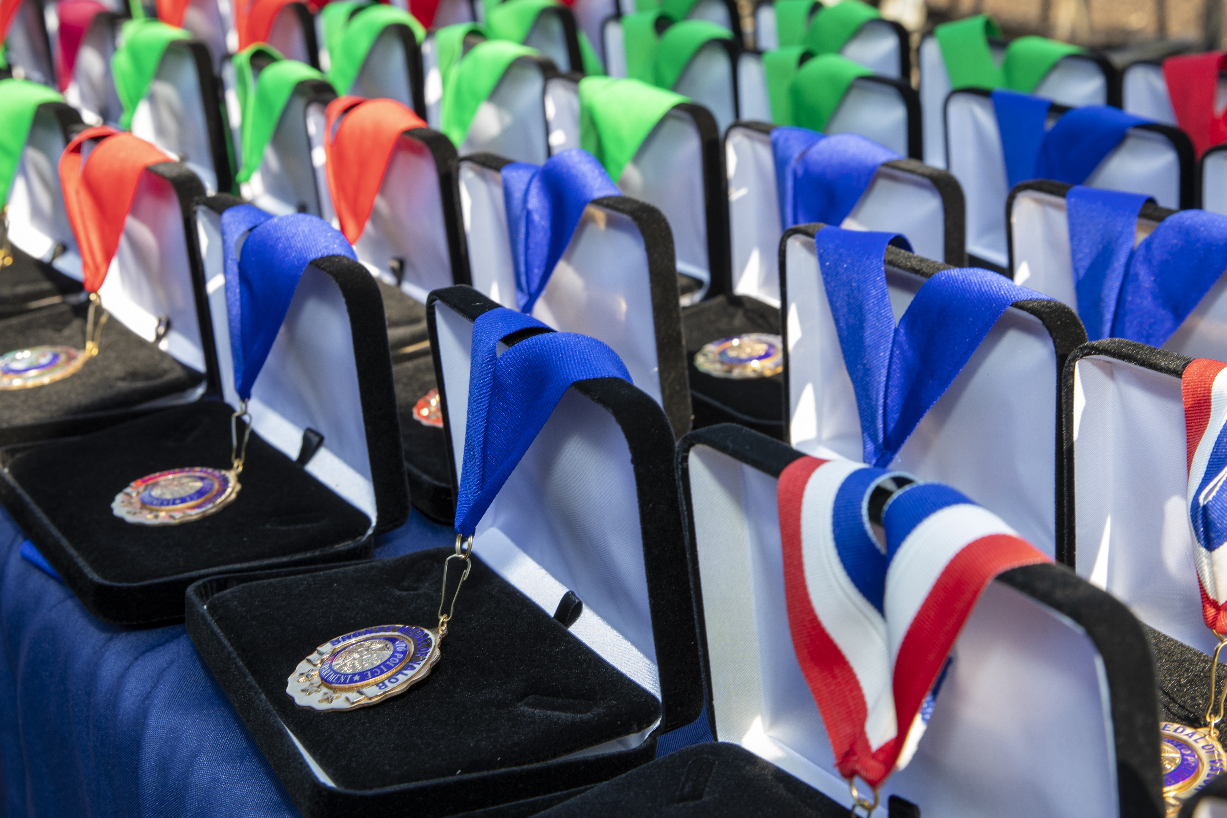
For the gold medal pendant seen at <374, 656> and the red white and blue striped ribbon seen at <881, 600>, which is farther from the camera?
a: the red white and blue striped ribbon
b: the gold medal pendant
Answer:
b: the gold medal pendant
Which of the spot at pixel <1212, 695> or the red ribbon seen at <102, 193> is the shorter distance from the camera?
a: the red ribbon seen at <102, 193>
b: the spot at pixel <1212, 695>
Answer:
b: the spot at pixel <1212, 695>
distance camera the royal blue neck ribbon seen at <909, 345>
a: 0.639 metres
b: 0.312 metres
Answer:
a: 0.639 metres
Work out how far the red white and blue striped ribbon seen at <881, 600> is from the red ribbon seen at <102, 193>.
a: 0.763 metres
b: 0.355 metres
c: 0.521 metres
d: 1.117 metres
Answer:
c: 0.521 metres
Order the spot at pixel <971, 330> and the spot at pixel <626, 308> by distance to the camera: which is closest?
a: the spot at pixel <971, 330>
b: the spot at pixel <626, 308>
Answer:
a: the spot at pixel <971, 330>
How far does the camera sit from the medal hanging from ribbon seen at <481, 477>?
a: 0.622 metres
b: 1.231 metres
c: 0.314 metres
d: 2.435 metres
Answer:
a: 0.622 metres
